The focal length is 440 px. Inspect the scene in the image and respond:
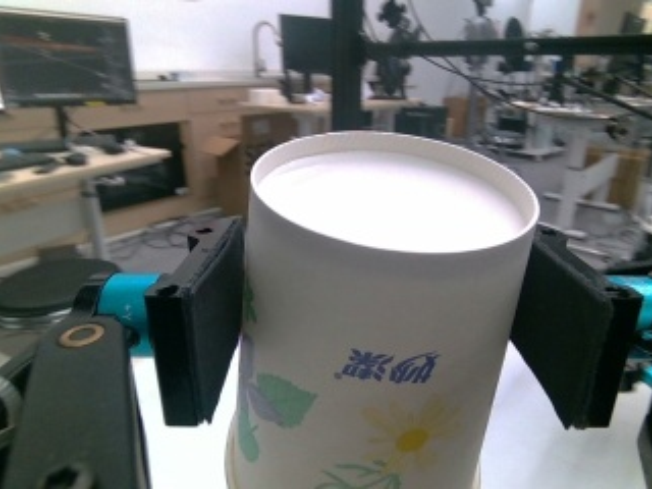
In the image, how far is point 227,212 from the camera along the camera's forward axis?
9.044 ft

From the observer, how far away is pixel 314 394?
0.081m

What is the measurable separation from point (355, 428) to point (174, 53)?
3.211 m

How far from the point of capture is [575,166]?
242.9cm

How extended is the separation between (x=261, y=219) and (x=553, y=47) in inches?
46.48

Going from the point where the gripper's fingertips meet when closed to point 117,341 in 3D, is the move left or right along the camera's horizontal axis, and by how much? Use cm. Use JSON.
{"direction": "left", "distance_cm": 4.4}

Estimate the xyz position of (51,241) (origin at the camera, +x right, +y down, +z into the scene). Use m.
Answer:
(-1.092, -0.012, 1.761)

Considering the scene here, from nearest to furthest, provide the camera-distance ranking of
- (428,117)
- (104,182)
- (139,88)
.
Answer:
(104,182) → (139,88) → (428,117)

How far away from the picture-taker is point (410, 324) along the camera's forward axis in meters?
0.073

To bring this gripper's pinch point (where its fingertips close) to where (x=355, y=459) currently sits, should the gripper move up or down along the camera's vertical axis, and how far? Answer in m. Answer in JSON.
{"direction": "down", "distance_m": 0.034}

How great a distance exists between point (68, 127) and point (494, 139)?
3299 mm

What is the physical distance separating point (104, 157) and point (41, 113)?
81.5 cm

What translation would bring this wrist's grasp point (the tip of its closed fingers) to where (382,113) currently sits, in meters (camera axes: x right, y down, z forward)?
(0.347, -0.846, 2.700)

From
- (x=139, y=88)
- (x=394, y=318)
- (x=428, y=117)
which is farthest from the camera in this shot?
(x=428, y=117)

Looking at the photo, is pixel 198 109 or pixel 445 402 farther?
pixel 198 109

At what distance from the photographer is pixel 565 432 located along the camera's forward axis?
15.68 inches

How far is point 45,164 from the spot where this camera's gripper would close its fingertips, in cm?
159.2

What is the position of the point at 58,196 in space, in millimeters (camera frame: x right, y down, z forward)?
(-1055, -189, 1739)

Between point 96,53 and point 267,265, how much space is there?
191.9 cm

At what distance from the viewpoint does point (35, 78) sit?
1531 mm

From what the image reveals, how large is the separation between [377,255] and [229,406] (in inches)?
16.09

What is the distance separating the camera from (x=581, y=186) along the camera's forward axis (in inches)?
98.03

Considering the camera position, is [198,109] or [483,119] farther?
[483,119]

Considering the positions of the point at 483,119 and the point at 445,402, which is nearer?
the point at 445,402

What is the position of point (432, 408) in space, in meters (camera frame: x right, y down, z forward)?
(0.020, 0.030, 0.081)

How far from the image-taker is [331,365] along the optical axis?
0.078 metres

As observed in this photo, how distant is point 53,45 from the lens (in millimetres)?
1548
